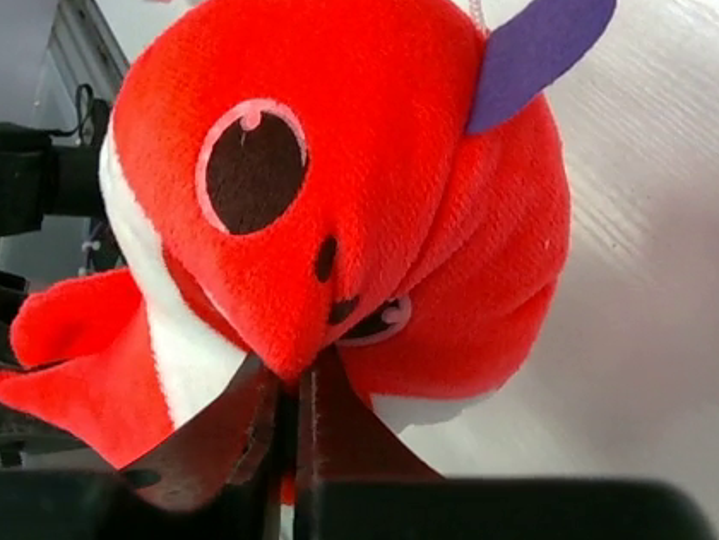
**Depth-wise, the point at 591,455 or the point at 31,95: which comes first? Use a full sentence.**
The point at 591,455 and the point at 31,95 differ in depth, and the closer of them is the point at 591,455.

**Which one's nearer, the point at 663,362 or the point at 372,129? Use a full sentence.**
Checking the point at 663,362 against the point at 372,129, the one with less depth is the point at 372,129.

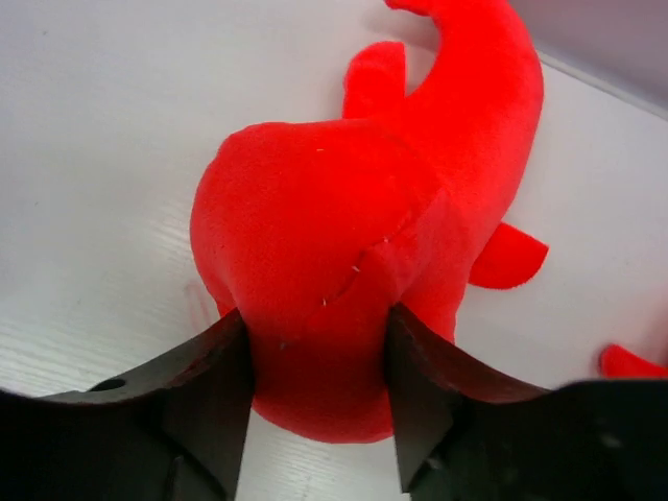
**Depth-wise, the point at 311,148 or the point at 145,258: which comes first? Use a full sentence.**
The point at 311,148 and the point at 145,258 differ in depth, and the closer of them is the point at 311,148.

**Which one's nearer, the point at 147,400 or the point at 518,151? Use a full sentence.**
Checking the point at 147,400 against the point at 518,151, the one with less depth is the point at 147,400.

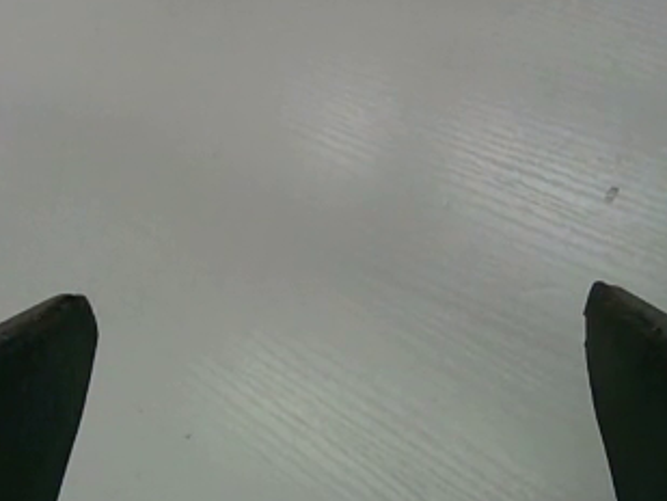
**Which one's nearer, the point at 652,340 or the point at 154,325? Use a full sentence.**
Checking the point at 652,340 against the point at 154,325, the one with less depth is the point at 652,340.

